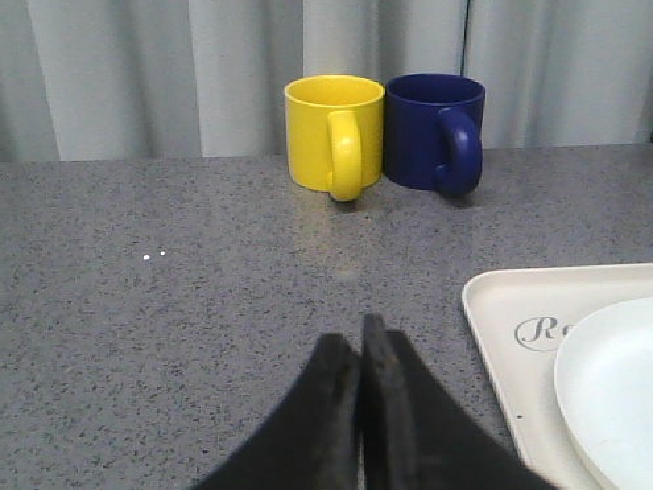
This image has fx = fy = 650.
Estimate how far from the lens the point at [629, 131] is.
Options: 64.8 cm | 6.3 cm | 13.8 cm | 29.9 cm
64.8 cm

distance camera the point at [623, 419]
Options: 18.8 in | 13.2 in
13.2 in

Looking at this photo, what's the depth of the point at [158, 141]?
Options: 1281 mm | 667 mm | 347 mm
667 mm

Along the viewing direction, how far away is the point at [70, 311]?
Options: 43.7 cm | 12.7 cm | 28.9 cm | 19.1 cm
43.7 cm

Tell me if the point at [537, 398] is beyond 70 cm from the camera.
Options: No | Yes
No

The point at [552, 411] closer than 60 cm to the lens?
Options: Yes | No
Yes

